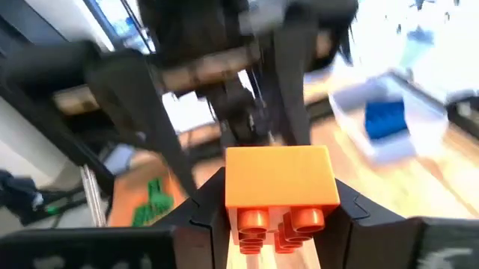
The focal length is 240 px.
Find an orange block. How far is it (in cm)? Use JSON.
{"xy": [281, 199], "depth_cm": 6.8}
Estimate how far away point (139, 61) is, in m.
0.117
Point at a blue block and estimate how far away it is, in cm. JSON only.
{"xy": [385, 122], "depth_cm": 44.7}
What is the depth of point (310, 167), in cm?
7.3
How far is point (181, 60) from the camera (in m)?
0.139
